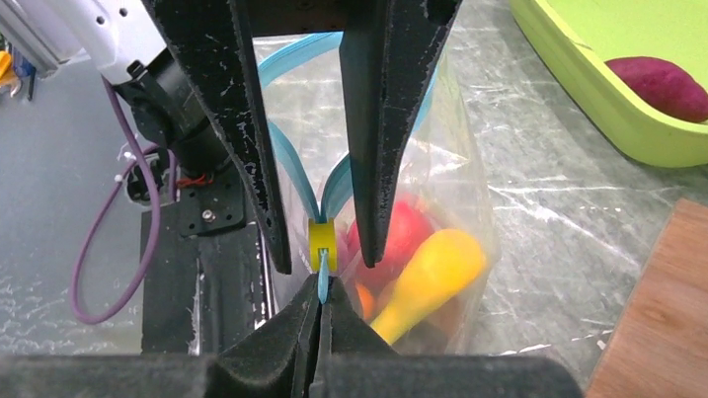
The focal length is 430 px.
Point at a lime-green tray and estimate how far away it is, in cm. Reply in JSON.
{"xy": [605, 119], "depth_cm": 39.5}
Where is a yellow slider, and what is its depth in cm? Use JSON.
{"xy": [321, 245], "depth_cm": 14.2}
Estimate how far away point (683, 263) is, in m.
0.336
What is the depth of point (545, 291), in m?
0.356
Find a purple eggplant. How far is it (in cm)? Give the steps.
Location: (662, 87)
Endpoints: (629, 57), (707, 120)
Apparent span = √((707 - 629)² + (120 - 57)²) = 100 px
Real span ≈ 9.0 cm
Depth = focal length · real span / apparent span = 430 · 9.0 / 100 = 38.7 cm
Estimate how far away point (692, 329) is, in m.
0.312
